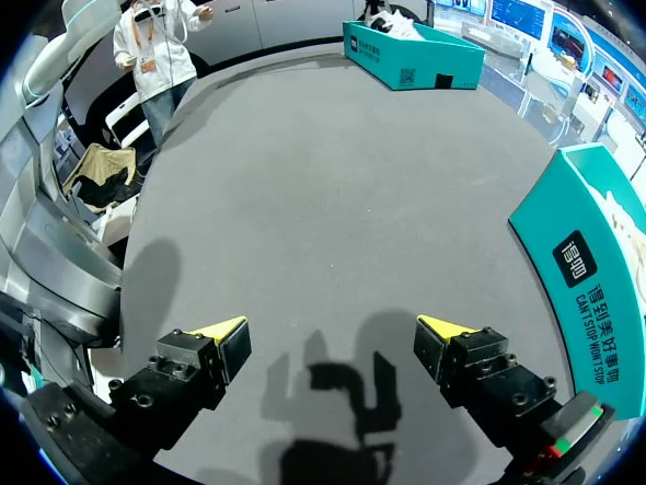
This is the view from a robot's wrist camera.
> Nearer to camera: point (163, 256), or point (411, 52)?
Point (163, 256).
> Guess how far point (260, 137) is from the lens.
40.4 centimeters.
> From this vantage point, how far off is point (338, 125)?
39.4 centimeters.
> distance from camera to point (212, 262)?
28.2 centimeters.
> Compare point (424, 179) with point (233, 414): which one is closer to the camera?
Point (233, 414).
> Determine the distance from point (233, 414) to point (163, 256).
24.4 centimeters.
> dist point (424, 179) to point (411, 52)?
33.8 centimeters.
